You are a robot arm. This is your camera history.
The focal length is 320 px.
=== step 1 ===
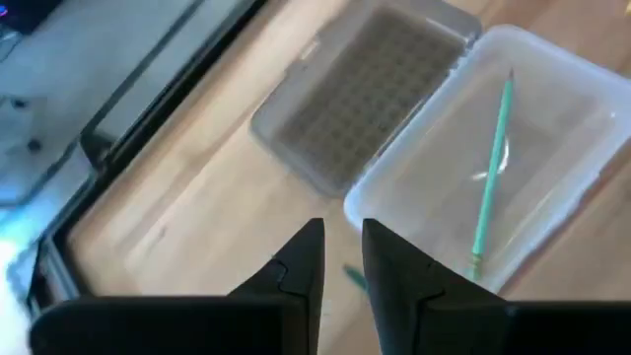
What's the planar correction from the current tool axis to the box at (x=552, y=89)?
right 19.8 centimeters / up 3.6 centimeters
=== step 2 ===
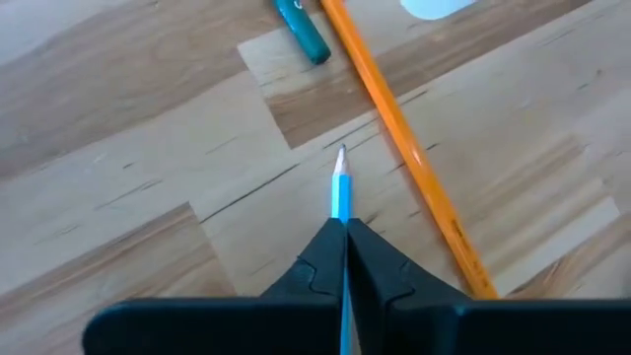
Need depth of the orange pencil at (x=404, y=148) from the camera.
12.0 centimeters
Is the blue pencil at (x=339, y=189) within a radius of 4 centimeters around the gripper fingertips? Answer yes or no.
yes
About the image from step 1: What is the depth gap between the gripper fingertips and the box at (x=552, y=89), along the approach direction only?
19.6 centimeters
